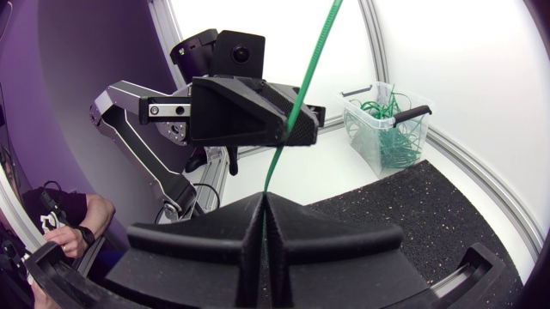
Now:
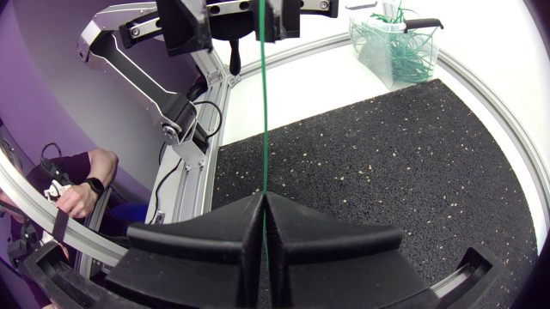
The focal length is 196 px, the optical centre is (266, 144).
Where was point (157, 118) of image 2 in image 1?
[159, 194]
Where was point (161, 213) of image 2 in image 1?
hidden
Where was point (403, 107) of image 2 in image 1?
[388, 195]
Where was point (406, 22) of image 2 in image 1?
[396, 116]
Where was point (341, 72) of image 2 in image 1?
[334, 159]
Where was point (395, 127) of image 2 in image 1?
[379, 216]
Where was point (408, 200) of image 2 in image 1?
hidden
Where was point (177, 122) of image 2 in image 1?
[178, 201]
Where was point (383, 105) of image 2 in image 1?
[370, 194]
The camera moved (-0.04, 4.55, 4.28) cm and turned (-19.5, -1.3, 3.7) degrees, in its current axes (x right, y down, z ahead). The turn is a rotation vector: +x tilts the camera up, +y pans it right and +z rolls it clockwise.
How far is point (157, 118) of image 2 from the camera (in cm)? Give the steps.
Same point in image 1: (159, 194)
Lens distortion: too large to triangulate
Depth ≈ 33.3 cm
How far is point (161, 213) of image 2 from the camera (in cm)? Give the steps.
Same point in image 1: hidden, so can't triangulate
Depth ≈ 39.5 cm
